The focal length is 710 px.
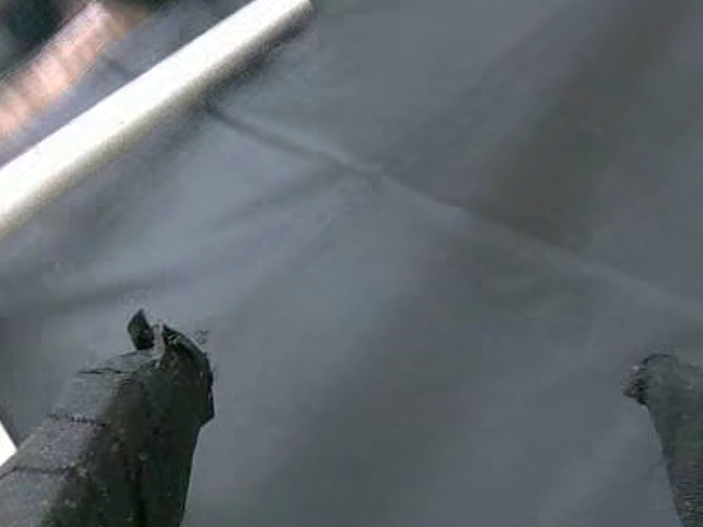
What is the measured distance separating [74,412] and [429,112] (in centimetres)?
36.3

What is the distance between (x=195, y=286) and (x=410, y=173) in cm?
14.0

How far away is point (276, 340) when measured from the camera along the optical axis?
33.8 centimetres

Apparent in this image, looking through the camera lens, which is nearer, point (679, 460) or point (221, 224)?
point (679, 460)

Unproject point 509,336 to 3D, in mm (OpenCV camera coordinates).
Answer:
(61, 29, 270)

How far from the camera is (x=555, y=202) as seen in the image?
1.012ft

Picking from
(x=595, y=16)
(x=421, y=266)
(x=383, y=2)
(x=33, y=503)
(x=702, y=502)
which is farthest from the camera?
(x=383, y=2)

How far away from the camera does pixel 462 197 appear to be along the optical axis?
1.131ft

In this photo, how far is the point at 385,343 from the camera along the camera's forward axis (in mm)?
300

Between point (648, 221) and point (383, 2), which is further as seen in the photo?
point (383, 2)

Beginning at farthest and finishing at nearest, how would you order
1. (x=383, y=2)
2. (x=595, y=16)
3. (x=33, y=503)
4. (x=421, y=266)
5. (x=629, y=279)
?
(x=383, y=2)
(x=595, y=16)
(x=421, y=266)
(x=629, y=279)
(x=33, y=503)

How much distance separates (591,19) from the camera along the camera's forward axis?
396 millimetres

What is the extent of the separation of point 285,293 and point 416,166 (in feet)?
0.33

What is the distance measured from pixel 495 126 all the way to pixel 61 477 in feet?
1.11

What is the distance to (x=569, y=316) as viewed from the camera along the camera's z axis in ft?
0.87

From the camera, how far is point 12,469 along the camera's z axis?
6.9 cm

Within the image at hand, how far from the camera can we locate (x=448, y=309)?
29.7 centimetres

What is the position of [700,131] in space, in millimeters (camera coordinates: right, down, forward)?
(148, -56, 292)

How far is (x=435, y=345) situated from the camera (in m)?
0.28

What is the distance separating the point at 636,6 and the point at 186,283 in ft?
0.97

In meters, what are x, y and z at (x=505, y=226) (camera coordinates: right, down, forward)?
(0.070, -0.017, 0.315)

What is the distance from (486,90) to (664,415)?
32.8 cm
